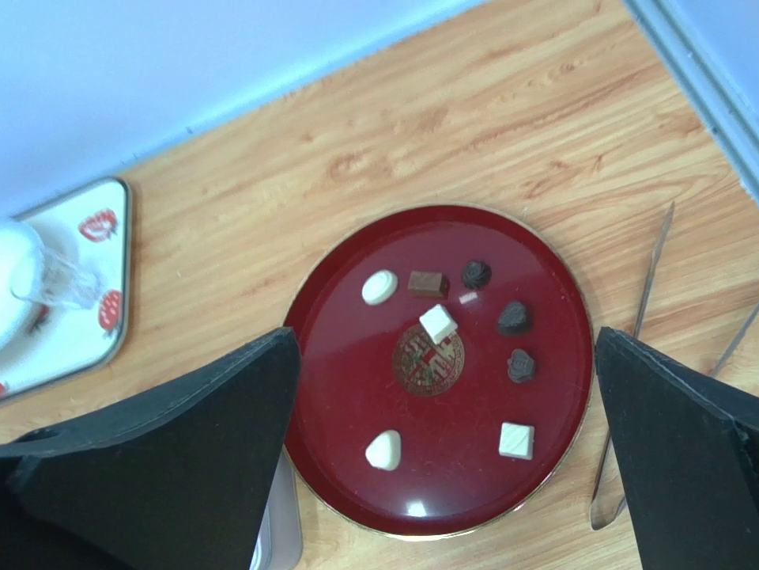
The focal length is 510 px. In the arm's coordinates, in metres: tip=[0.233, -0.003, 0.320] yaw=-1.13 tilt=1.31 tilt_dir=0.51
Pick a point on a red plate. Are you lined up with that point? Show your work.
Red plate: pixel (381, 382)
Where the gripper would land if lowered vertically: (549, 450)
Offset right in the picture ≈ -0.150 m
Offset up in the picture ≈ 0.065 m
Picture right, in the arm's axes = (cos(yaw), sin(yaw)) = (cos(-1.13), sin(-1.13)) = (0.427, -0.904)
Picture up, in the arm's axes = (-sin(yaw), cos(yaw)) = (0.904, 0.427)
Move = offset right · picture right + offset up · picture up = -0.150 · (0.427, -0.904) + 0.065 · (0.904, 0.427) = (-0.005, 0.163) m
New position = tip + move = (0.233, -0.003) + (-0.005, 0.163) = (0.228, 0.160) m
Distance to move = √((-0.005)² + 0.163²) = 0.163 m
Lined up (within 0.02 m)? 0.163 ≥ 0.02, so no
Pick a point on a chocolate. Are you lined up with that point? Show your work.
Chocolate: pixel (476, 274)
Where the gripper would land if lowered vertically: (549, 450)
Offset right in the picture ≈ -0.052 m
Offset up in the picture ≈ 0.156 m
Picture right, in the arm's axes = (cos(yaw), sin(yaw)) = (cos(-1.13), sin(-1.13)) = (0.427, -0.904)
Picture up, in the arm's axes = (-sin(yaw), cos(yaw)) = (0.904, 0.427)
Move = offset right · picture right + offset up · picture up = -0.052 · (0.427, -0.904) + 0.156 · (0.904, 0.427) = (0.119, 0.114) m
New position = tip + move = (0.233, -0.003) + (0.119, 0.114) = (0.352, 0.111) m
Distance to move = √(0.119² + 0.114²) = 0.165 m
Lined up (within 0.02 m)? 0.165 ≥ 0.02, so no
